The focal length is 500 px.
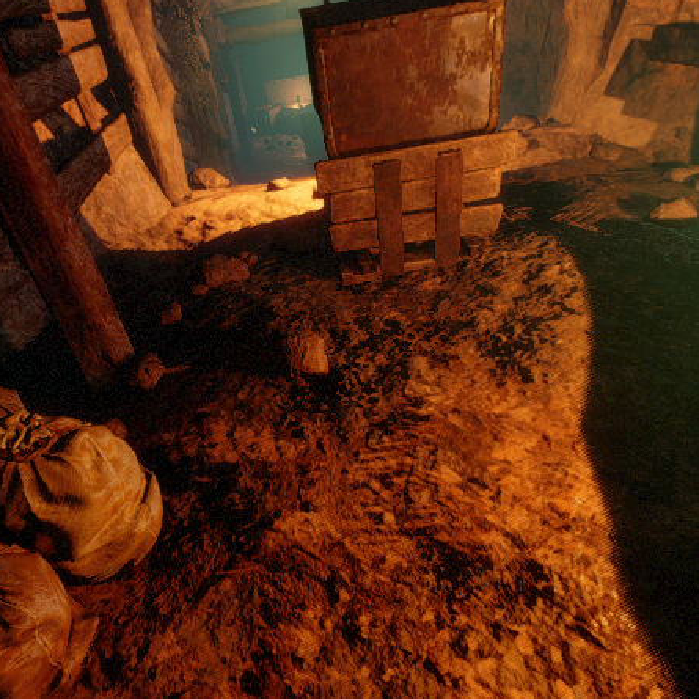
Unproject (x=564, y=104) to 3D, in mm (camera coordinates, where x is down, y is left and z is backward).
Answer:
(-2412, -2085, -4952)

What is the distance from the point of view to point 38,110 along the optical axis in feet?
8.57

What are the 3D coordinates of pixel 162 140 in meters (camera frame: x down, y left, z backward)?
(-1.94, 1.73, -4.41)

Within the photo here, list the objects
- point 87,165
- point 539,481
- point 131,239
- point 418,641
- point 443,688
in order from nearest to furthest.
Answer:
point 443,688
point 418,641
point 539,481
point 87,165
point 131,239

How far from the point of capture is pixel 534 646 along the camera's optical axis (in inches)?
67.2

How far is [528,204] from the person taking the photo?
4139mm

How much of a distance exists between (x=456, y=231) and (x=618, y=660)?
233cm

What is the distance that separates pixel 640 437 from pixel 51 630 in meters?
2.30

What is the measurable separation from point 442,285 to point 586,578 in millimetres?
1882

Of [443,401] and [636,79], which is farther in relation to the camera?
[636,79]

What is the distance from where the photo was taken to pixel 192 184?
5057mm

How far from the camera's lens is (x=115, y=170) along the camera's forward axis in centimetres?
402

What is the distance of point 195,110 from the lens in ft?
23.8

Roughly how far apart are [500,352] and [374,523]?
3.83 ft

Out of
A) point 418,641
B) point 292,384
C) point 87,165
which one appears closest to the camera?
point 418,641

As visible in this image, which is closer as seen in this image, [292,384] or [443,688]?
[443,688]

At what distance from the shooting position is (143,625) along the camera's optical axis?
1749 mm

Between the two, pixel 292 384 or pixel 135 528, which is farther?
pixel 292 384

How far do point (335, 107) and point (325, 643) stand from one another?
2582 millimetres

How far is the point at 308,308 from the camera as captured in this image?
3.09 m

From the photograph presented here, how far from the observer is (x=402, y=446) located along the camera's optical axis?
2.26 metres

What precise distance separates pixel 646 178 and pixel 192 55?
642 centimetres

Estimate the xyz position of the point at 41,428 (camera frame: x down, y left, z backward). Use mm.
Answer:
(246, 979, -1539)
